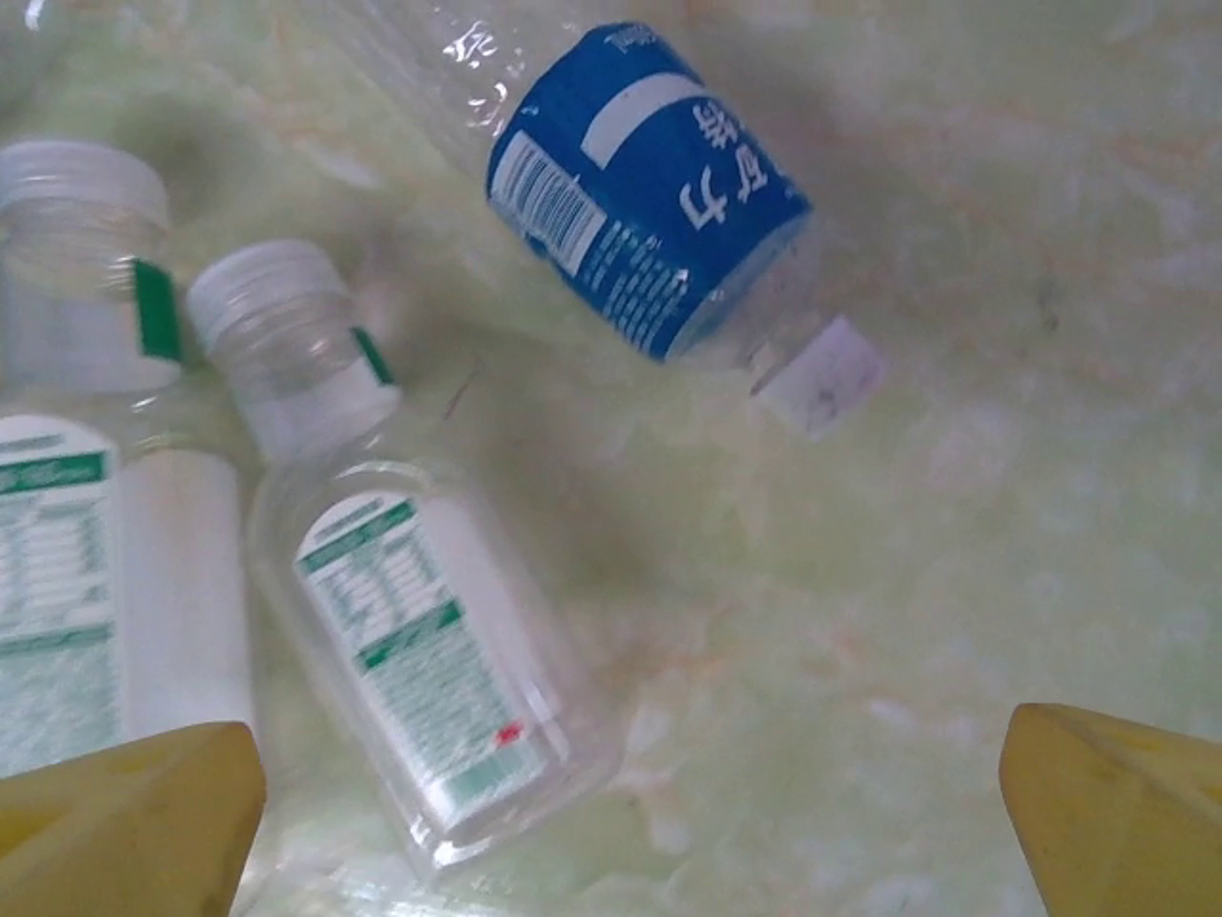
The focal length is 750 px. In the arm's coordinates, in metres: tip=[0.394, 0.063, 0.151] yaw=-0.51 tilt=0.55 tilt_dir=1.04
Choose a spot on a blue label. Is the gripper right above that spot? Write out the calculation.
Blue label: pixel (625, 172)
Spot straight below the gripper: (623, 631)
Offset right in the picture ≈ 0.003 m
Offset up in the picture ≈ 0.113 m
Picture right, in the arm's axes = (cos(yaw), sin(yaw)) = (cos(-0.51), sin(-0.51)) = (0.873, -0.488)
Picture up, in the arm's axes = (-sin(yaw), cos(yaw)) = (0.488, 0.873)
Move = offset right · picture right + offset up · picture up = 0.003 · (0.873, -0.488) + 0.113 · (0.488, 0.873) = (0.058, 0.097) m
Goal = tip + move = (0.394, 0.063) + (0.058, 0.097) = (0.452, 0.160) m
Length of the move = √(0.058² + 0.097²) = 0.113 m
Lined up (within 0.02 m)? 0.113 ≥ 0.02, so no
